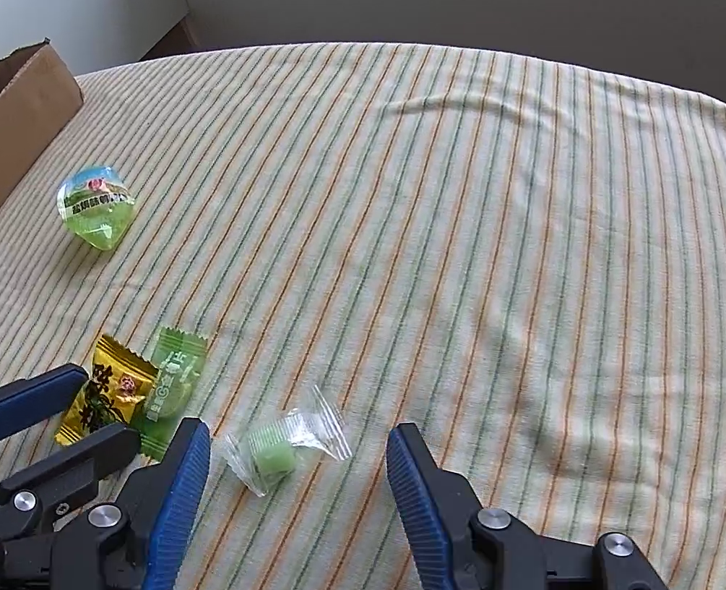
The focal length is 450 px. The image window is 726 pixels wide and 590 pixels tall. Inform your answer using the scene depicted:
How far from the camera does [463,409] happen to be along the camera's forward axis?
0.439 feet

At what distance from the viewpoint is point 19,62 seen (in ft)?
0.828

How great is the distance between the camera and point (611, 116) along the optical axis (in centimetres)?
18.9

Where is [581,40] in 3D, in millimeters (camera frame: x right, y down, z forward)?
(340, -375, 527)

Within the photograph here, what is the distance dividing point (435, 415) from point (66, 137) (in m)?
0.305

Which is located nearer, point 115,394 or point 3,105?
point 115,394

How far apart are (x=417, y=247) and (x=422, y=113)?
0.262 feet

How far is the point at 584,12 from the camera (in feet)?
1.592

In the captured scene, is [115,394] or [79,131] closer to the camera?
[115,394]

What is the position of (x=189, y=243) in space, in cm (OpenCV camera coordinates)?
(-7.5, -2.3, 18.4)

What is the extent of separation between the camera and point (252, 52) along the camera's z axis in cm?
25.8

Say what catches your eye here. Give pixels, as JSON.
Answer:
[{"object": "clear-wrapped green sweet", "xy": [273, 455]}]

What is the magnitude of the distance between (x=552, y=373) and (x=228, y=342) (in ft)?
0.373

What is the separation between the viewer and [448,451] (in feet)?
0.419

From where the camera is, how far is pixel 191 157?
0.700ft

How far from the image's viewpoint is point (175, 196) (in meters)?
0.201

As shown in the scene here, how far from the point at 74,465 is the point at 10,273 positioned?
0.157 meters
